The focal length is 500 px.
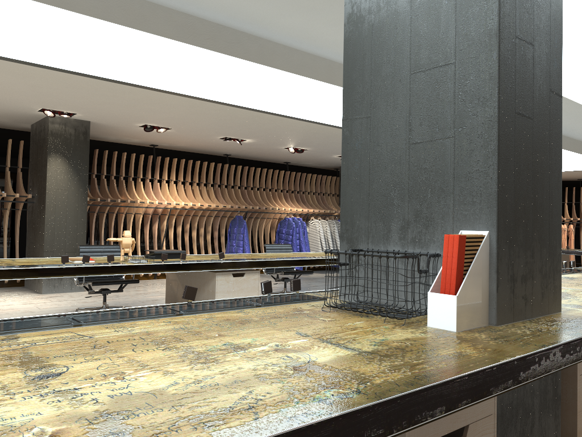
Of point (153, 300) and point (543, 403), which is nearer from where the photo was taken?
point (543, 403)

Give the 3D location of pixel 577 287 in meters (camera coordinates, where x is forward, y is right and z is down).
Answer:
(3.58, 2.04, 0.55)

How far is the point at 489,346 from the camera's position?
5.51 feet

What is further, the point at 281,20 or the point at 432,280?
the point at 281,20

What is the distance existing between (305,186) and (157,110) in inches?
249

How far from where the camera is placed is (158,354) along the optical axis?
4.84ft

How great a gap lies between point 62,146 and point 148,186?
8.12 feet

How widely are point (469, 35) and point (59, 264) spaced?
147 inches

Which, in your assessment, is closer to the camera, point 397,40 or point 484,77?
point 484,77

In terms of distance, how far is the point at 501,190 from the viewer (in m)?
2.07

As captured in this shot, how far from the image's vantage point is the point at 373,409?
1.08 meters

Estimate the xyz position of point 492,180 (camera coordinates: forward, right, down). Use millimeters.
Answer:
(2068, 827, -120)

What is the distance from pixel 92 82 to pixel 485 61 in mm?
5075

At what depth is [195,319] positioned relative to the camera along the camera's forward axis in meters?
2.03

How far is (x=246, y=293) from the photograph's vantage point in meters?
5.49

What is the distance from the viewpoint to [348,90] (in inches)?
107

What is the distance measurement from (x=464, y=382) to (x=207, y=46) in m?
3.44

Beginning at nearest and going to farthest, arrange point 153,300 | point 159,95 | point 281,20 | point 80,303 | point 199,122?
point 281,20
point 159,95
point 80,303
point 153,300
point 199,122

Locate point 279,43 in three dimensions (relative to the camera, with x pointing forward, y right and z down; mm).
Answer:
(4536, -100, -1495)

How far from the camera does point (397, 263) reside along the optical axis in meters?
2.38

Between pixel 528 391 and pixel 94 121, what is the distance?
7750 mm

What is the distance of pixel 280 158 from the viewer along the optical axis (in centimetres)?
1228

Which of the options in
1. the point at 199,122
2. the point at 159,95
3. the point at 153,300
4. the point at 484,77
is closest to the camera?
the point at 484,77
